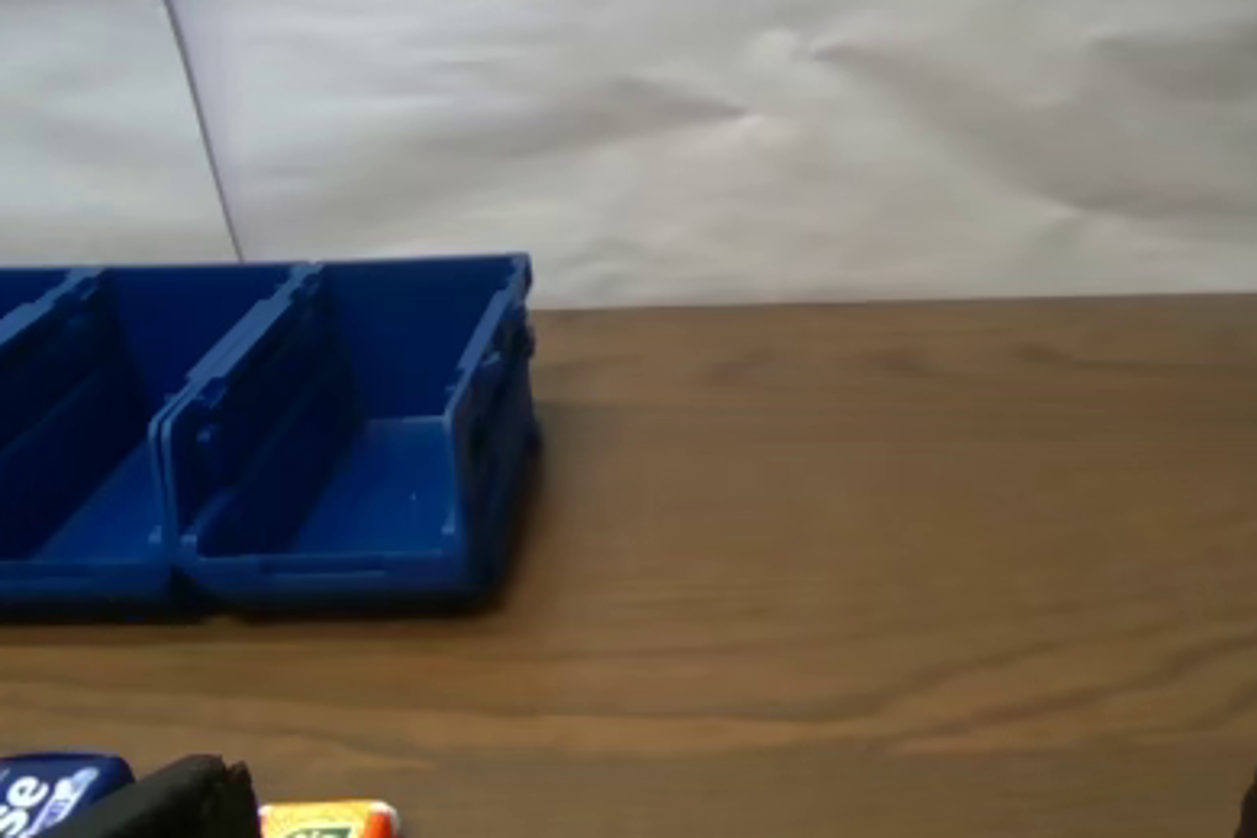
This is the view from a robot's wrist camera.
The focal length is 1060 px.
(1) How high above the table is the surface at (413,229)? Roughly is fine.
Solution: 5 cm
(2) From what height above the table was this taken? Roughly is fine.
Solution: 25 cm
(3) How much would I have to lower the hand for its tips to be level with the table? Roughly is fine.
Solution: 17 cm
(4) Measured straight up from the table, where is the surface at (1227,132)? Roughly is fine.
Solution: 10 cm
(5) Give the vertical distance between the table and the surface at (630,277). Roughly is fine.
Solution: 2 cm
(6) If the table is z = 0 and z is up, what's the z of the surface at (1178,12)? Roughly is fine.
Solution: 16 cm
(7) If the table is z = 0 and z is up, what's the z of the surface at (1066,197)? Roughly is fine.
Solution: 6 cm
